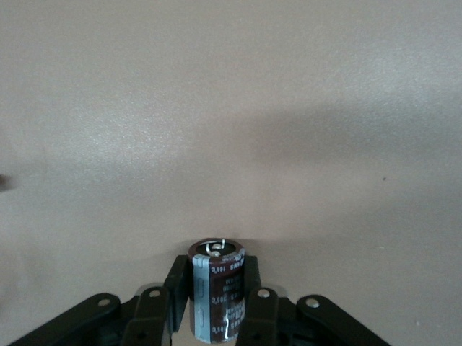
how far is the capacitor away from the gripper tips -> 25 mm.
